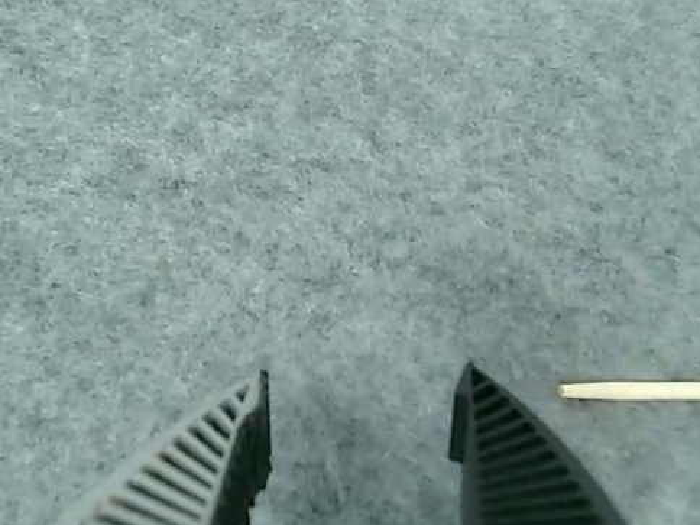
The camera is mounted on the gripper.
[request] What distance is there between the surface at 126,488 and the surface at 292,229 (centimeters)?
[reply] ~9.6 centimeters
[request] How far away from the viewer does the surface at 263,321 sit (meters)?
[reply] It's roughly 0.167 meters from the lens.
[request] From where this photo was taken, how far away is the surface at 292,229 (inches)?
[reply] Its depth is about 7.0 inches.
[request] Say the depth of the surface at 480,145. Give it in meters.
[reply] About 0.196 meters.
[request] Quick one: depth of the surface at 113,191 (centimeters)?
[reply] The camera is 17.2 centimeters from the surface at 113,191.
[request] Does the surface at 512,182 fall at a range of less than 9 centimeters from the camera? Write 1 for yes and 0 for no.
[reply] 0
